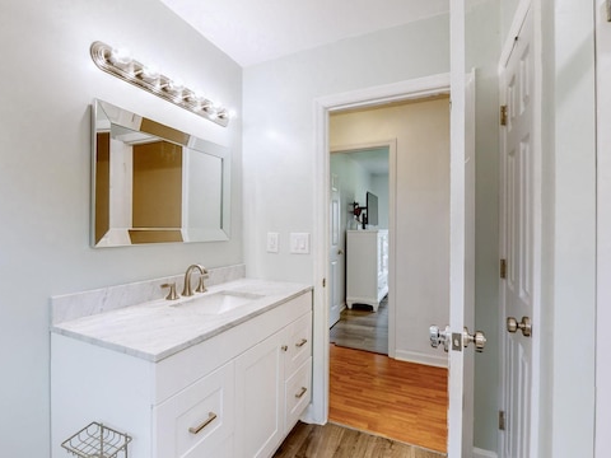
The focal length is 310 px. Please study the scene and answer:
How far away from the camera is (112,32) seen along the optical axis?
52.8 inches

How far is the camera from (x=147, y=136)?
4.86ft

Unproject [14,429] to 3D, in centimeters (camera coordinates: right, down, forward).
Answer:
(-99, 68, 100)

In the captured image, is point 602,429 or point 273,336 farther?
point 273,336

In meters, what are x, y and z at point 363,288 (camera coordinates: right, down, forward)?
(0.82, 0.86, 4.60)

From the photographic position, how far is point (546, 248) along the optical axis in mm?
898

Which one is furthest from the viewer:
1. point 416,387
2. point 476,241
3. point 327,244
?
point 416,387

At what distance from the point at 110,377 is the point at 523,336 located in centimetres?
139

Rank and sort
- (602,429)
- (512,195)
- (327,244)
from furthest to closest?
(327,244), (512,195), (602,429)

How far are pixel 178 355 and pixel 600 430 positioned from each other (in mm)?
1109

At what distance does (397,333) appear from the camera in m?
3.01

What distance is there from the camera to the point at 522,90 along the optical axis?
1177 millimetres

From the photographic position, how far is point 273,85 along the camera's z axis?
2.11 metres

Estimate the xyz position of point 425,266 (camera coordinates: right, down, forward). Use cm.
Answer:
(109, 34, 294)

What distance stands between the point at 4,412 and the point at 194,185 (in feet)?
4.06

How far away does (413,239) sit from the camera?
2990 millimetres

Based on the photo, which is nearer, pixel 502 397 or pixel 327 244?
pixel 502 397

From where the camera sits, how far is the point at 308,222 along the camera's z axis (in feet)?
6.56

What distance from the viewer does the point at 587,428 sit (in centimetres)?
79

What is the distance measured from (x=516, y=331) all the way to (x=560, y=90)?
795 mm

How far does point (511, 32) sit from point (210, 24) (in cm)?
147

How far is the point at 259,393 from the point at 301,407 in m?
0.54

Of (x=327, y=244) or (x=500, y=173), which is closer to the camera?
(x=500, y=173)
